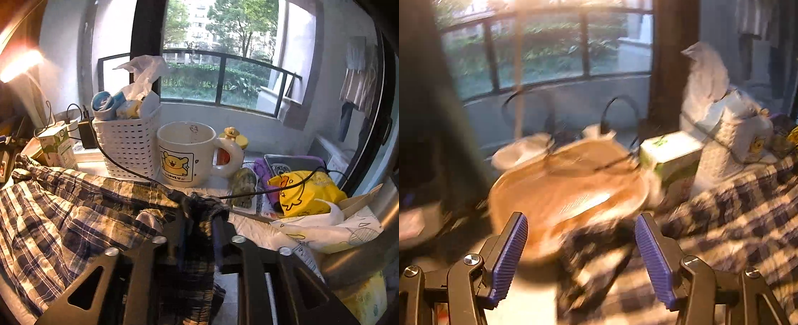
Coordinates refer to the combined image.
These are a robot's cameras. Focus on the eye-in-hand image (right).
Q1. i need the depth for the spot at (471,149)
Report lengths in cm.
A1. 22.2 cm

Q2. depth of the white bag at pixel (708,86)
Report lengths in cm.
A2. 33.4 cm

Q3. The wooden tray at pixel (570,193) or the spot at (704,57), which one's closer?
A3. the wooden tray at pixel (570,193)

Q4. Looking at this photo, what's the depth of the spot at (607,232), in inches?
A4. 8.0 in

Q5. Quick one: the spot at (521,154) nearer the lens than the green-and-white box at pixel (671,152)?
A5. no

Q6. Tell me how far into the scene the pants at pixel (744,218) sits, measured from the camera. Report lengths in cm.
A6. 25.5 cm

